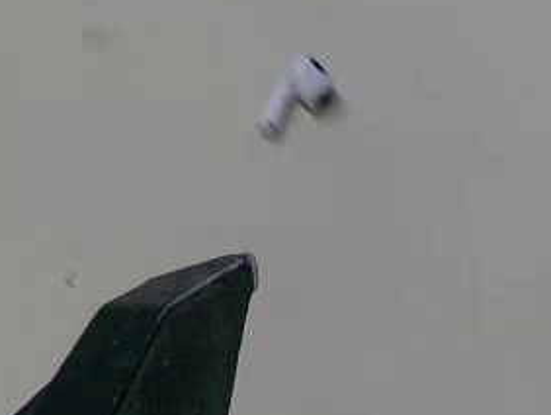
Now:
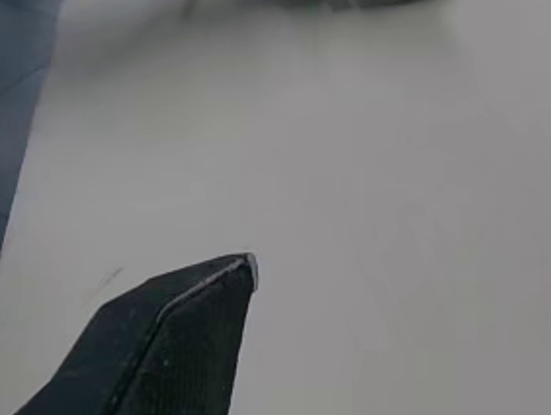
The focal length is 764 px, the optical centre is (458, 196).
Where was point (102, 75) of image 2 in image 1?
out of view
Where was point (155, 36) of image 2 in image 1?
out of view
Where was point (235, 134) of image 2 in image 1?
out of view
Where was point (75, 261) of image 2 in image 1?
out of view
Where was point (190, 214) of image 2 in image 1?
out of view
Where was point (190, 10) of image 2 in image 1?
out of view
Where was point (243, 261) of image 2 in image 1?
on the gripper
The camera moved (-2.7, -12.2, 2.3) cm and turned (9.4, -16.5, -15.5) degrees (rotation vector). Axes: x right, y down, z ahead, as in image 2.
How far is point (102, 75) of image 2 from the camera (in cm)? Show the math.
Same point in image 1: out of view, so can't triangulate
Depth ≈ 39.9 cm
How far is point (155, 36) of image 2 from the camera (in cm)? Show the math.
Same point in image 1: out of view, so can't triangulate
Depth ≈ 42.3 cm
